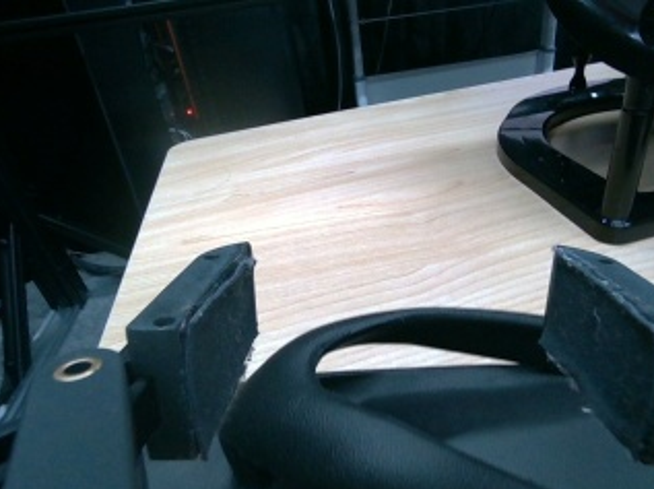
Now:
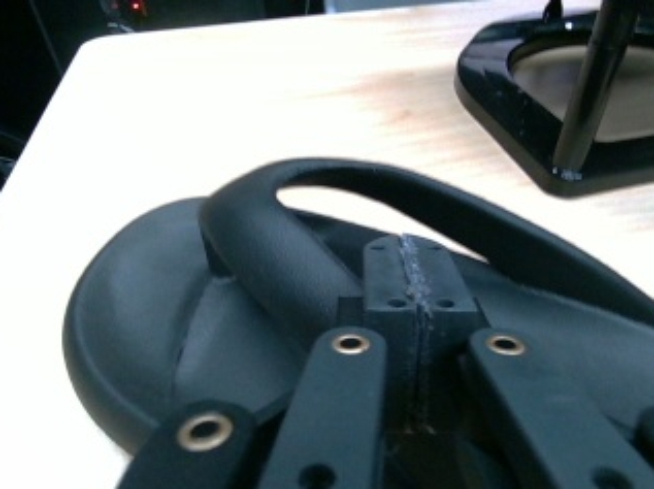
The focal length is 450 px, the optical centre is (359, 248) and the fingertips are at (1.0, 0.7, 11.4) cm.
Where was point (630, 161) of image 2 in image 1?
out of view
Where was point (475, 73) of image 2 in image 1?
[516, 143]
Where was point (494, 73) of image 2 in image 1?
[533, 141]
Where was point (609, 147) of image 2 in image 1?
[652, 196]
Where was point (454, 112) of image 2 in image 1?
[502, 178]
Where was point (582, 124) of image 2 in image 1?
[625, 178]
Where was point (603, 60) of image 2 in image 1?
[636, 124]
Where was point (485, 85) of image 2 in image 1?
[527, 152]
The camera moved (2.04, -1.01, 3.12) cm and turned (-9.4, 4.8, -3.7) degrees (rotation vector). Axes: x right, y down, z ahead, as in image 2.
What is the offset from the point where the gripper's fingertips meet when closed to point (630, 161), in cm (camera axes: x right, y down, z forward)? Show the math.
Same point in image 1: out of view, so can't triangulate
Depth by eye ~ 24.6 cm
Right of the camera ~ 15.0 cm
Down from the camera ~ -4.8 cm
From the fingertips = (right, down, depth) - fingertips = (15.0, -4.8, 24.6) - (1.0, 0.7, 11.4) = (14.0, -5.5, 13.2) cm
If I closed now, would that point be between the fingertips? no
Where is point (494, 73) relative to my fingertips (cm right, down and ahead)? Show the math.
Same point in image 1: (533, 141)
Lens distortion: small
With the camera's turn undone = (533, 141) rotated by (9.4, -4.8, 3.7) degrees = (508, 74)
Parallax in x = 508 - 494 = 14 px
Pixels from centre = 508 - 359 = 149 px
Depth = (focal length * move right - pixels from centre * move ahead) / parallax = (450 * 2.04 - 149 * 3.12) / 14 = (918 - 464.88) / 14 = 453.12 / 14 = 32.4 cm
Right of the camera = (x - centre x) * depth / focal length = (494 - 359) * 32.4 / 450 = 9.7 cm
Down from the camera = (y - centre y) * depth / focal length = (73 - 248) * 32.4 / 450 = -12.6 cm
From the fingertips = (right, down, depth) - fingertips = (9.7, -12.6, 32.4) - (1.0, 0.7, 11.4) = (8.7, -13.3, 21.0) cm
If I closed now, would that point be between the fingertips? no
